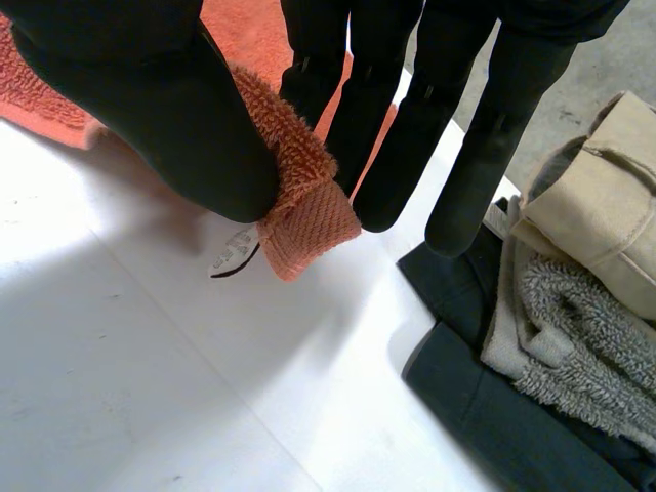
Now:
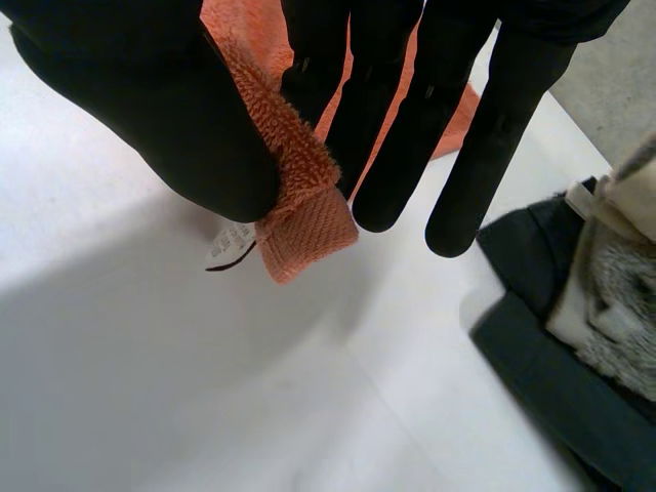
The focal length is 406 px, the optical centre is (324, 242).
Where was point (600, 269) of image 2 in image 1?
[526, 290]
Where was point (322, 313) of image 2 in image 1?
[225, 376]
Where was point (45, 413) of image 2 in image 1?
out of view
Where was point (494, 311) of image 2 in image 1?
[426, 343]
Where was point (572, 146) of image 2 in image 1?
hidden
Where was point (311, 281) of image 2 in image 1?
[209, 338]
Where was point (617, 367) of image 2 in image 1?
[555, 393]
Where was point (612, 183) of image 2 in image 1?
[525, 201]
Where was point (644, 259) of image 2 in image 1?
[566, 277]
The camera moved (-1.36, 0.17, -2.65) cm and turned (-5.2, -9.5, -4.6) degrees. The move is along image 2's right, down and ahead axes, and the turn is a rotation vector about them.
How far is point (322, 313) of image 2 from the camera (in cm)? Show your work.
Same point in image 1: (225, 376)
Lens distortion: small
Without the rotation = (225, 376) rotated by (5.2, 9.5, 4.6) degrees = (287, 328)
Disparity in x = 287 - 322 = -35 px
Pixels from centre = 287 - 324 = -37 px
Depth = (focal length * move right - pixels from centre * move ahead) / disparity = (406 * (-1.36) - (-37) * (-2.65)) / (-35) = (-552.16 - 98.05) / (-35) = -650.21 / (-35) = 18.6 cm
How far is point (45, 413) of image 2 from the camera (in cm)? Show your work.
Same point in image 1: out of view, so can't triangulate
Depth by eye ≈ 12.2 cm
